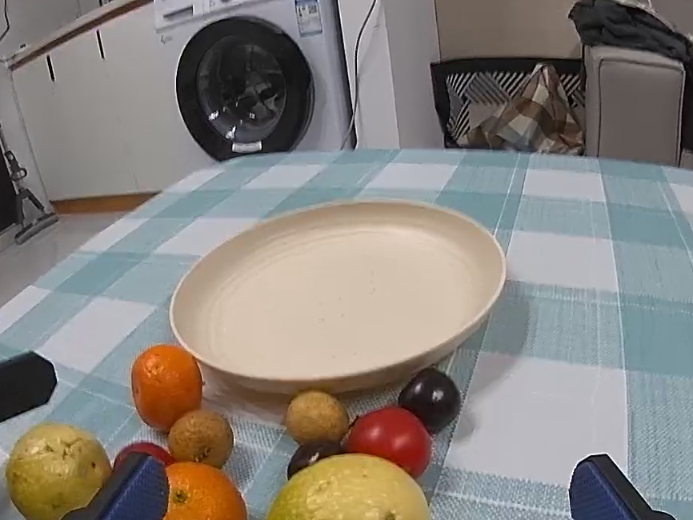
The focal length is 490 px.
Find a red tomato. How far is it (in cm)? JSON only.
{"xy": [391, 434], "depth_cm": 17.6}
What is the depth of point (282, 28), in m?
1.128
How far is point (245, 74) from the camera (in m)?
1.441
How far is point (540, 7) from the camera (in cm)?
130.5
